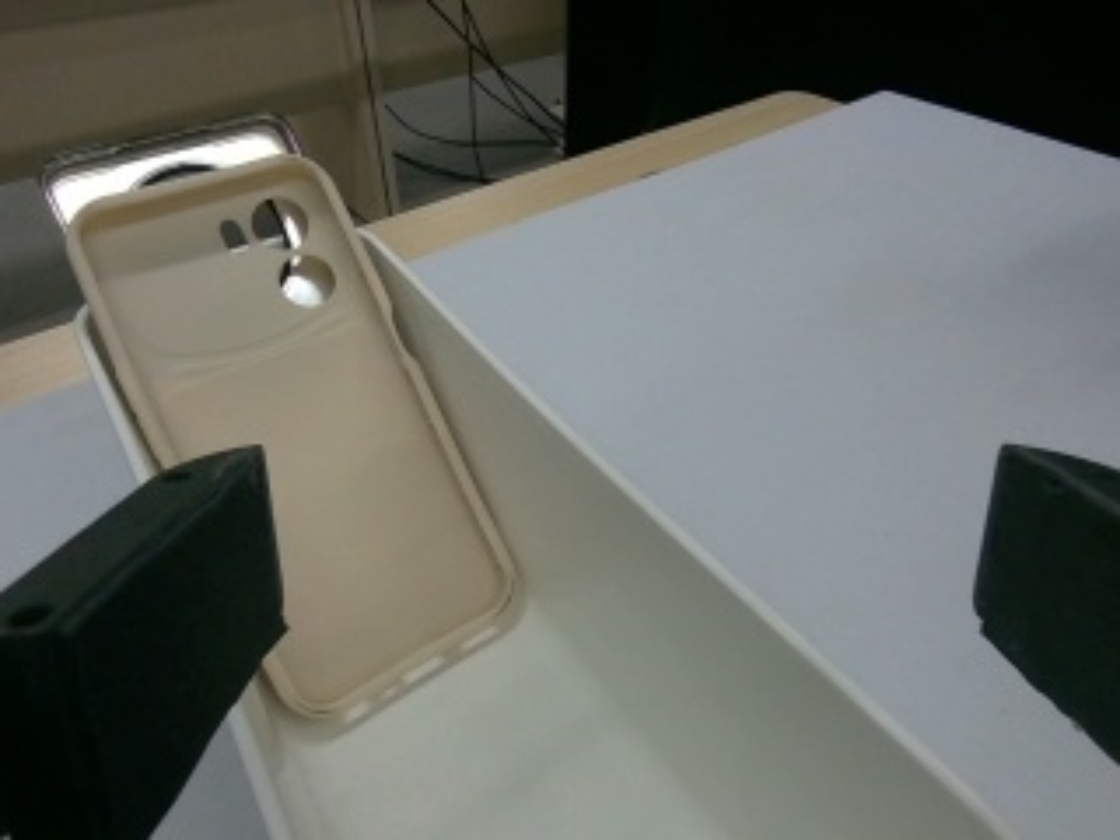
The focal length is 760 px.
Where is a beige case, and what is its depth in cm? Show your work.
Position in the image: (243, 369)
Edge pixels: (177, 183), (411, 672)
Span in pixels = √((411 − 177)² + (672 − 183)²) = 542 px
Physical span ≈ 16.7 cm
Distance = focal length × physical span / span in pixels = 760 × 16.7 / 542 = 23.4 cm
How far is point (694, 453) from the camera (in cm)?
32.2
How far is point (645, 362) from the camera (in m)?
0.372
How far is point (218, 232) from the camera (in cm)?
24.2
